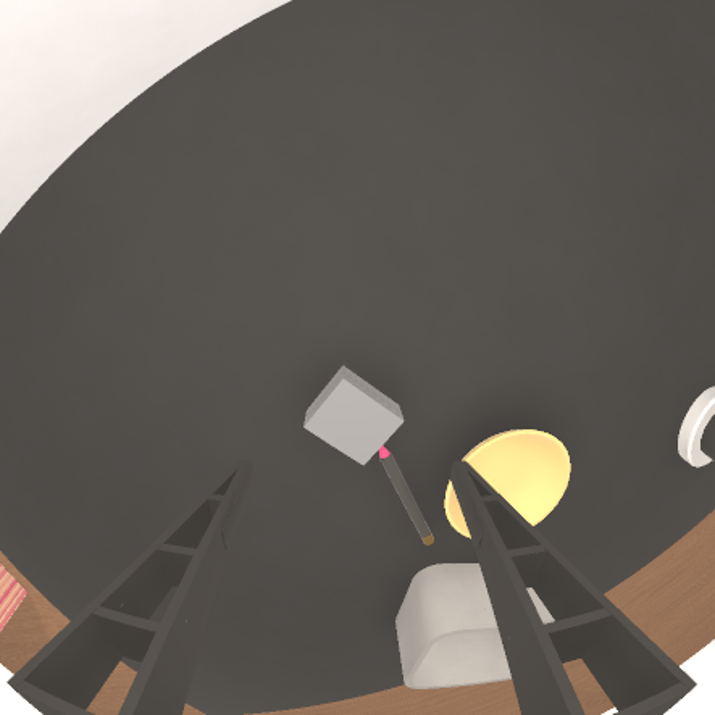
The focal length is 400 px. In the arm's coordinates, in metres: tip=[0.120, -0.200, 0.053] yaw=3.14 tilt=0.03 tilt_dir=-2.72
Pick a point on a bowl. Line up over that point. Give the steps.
Bowl: at (517, 473)
Where the gripper would land: (347, 384)
Error right in the picture ≈ 0.143 m
Error up in the picture ≈ -0.095 m
Picture right, in the arm's axes = (cos(yaw), sin(yaw)) = (cos(3.14), sin(3.14)) = (-1.000, 0.002)
Picture up, in the arm's axes = (-sin(yaw), cos(yaw)) = (-0.002, -1.000)
Move = error right × picture right + error up × picture up = 0.143 × (-1.000, 0.002) + (-0.095) × (-0.002, -1.000) = (-0.143, 0.095) m
Target = tip + move = (0.120, -0.200) + (-0.143, 0.095) = (-0.023, -0.105) m
Length of the move = √((-0.143)² + 0.095²) = 0.172 m
Lined up before moving (within 0.02 m)? 0.172 ≥ 0.02, so no
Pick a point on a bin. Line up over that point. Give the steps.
Bin: at (447, 612)
Where the gripper would land: (347, 384)
Error right in the picture ≈ 0.083 m
Error up in the picture ≈ -0.201 m
Picture right, in the arm's axes = (cos(yaw), sin(yaw)) = (cos(3.14), sin(3.14)) = (-1.000, 0.002)
Picture up, in the arm's axes = (-sin(yaw), cos(yaw)) = (-0.002, -1.000)
Move = error right × picture right + error up × picture up = 0.083 × (-1.000, 0.002) + (-0.201) × (-0.002, -1.000) = (-0.083, 0.201) m
Target = tip + move = (0.120, -0.200) + (-0.083, 0.201) = (0.037, 0.001) m
Length of the move = √((-0.083)² + 0.201²) = 0.217 m
Lined up before moving (within 0.02 m)? 0.217 ≥ 0.02, so no
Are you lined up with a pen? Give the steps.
Pen: at (405, 494)
Where the gripper would land: (347, 384)
Error right in the picture ≈ 0.046 m
Error up in the picture ≈ -0.102 m
Picture right, in the arm's axes = (cos(yaw), sin(yaw)) = (cos(3.14), sin(3.14)) = (-1.000, 0.002)
Picture up, in the arm's axes = (-sin(yaw), cos(yaw)) = (-0.002, -1.000)
Move = error right × picture right + error up × picture up = 0.046 × (-1.000, 0.002) + (-0.102) × (-0.002, -1.000) = (-0.046, 0.102) m
Target = tip + move = (0.120, -0.200) + (-0.046, 0.102) = (0.074, -0.098) m
Length of the move = √((-0.046)² + 0.102²) = 0.112 m
Lined up (within 0.02 m)? 0.112 ≥ 0.02, so no
